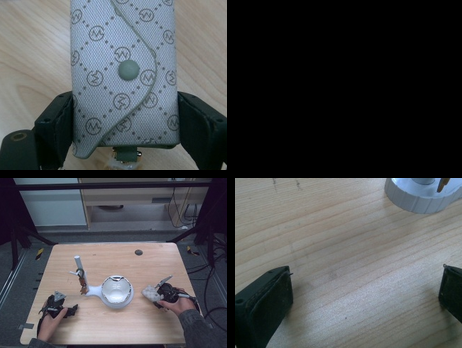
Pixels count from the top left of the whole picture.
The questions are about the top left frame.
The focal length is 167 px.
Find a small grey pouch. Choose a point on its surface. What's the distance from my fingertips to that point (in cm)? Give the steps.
Where the fingertips would meet: pixel (124, 101), depth ~ 11.2 cm
Small grey pouch: pixel (123, 76), depth ~ 8.4 cm
Ahead = object depth - fingertip depth = 8.4 - 11.2 = -2.8 cm
Right of the fingertips ~ -0.3 cm
Down from the fingertips ~ -1.4 cm
Distance = sqrt(ahead**2 + right**2 + down**2) = sqrt((-2.8)**2 + (-0.3)**2 + (-1.4)**2) = 3.1 cm
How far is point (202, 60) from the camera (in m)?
0.147
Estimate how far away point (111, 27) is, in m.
0.085
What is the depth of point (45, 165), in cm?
7.1
